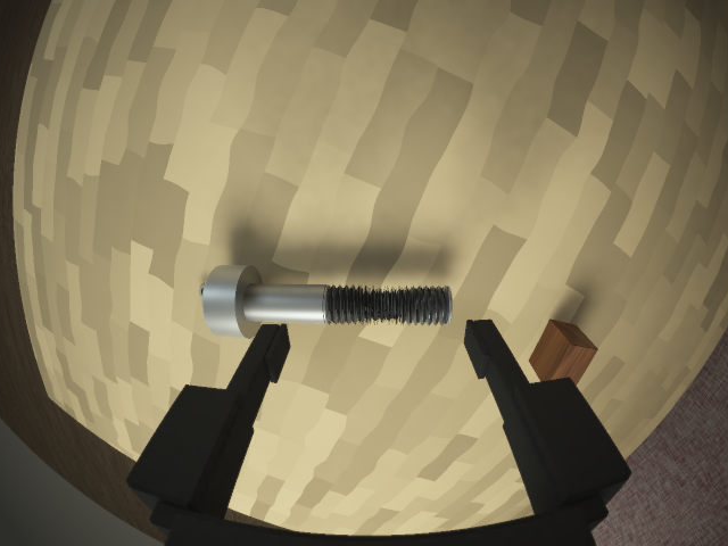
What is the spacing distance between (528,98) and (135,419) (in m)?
0.41

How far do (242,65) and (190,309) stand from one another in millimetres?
149

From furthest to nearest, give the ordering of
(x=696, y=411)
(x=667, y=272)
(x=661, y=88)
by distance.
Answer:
1. (x=696, y=411)
2. (x=667, y=272)
3. (x=661, y=88)

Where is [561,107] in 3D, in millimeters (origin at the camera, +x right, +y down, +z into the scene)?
(102, -86, 128)

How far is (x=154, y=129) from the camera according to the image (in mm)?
144

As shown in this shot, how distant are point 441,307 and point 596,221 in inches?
4.24

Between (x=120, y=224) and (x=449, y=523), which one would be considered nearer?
(x=120, y=224)

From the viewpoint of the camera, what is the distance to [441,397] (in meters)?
0.20

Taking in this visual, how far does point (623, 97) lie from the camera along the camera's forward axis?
12.0 centimetres

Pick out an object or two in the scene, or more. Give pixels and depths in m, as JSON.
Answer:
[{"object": "block", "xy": [562, 353], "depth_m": 0.150}, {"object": "bolt", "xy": [311, 303], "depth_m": 0.146}]

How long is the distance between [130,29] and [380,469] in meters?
0.37

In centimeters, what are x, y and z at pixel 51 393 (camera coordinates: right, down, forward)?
(-41.5, 15.9, 25.7)

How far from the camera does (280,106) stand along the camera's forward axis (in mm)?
139

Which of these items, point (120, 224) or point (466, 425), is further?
point (466, 425)

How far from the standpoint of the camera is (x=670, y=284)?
15.7 cm

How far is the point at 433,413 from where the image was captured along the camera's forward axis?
20.3 centimetres

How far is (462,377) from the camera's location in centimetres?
19.0

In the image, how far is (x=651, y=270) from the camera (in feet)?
0.51
